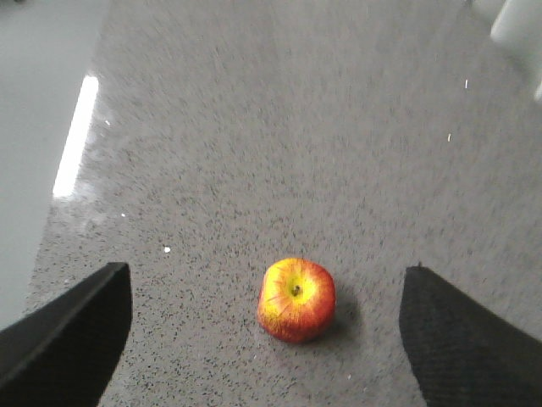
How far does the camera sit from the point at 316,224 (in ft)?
1.513

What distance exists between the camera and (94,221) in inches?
17.80

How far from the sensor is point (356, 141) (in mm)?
539

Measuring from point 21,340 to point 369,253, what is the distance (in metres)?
0.395

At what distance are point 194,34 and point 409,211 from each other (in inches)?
16.96

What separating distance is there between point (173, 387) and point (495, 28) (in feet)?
2.346

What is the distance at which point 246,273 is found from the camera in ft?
1.386

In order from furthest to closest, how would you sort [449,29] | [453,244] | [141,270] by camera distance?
[449,29]
[453,244]
[141,270]

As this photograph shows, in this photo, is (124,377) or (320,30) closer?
(124,377)

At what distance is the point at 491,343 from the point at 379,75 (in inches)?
23.34

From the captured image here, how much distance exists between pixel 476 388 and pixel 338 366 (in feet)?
1.048

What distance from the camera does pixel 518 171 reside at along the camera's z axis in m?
0.521

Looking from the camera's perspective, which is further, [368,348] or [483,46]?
[483,46]

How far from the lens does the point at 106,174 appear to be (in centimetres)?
49.1

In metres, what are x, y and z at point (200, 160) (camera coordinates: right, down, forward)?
(-0.084, -0.036, 0.508)

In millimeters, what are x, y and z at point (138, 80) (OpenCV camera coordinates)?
(-184, -155, 592)

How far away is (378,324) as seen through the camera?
1.306ft

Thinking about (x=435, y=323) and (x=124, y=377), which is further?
(x=124, y=377)

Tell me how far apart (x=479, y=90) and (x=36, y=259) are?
609 mm

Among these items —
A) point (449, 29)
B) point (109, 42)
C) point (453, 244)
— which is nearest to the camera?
point (453, 244)

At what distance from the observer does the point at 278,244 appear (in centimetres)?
44.4

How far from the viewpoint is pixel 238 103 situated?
572 mm

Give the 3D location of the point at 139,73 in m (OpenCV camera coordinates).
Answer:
(-0.186, -0.167, 0.601)
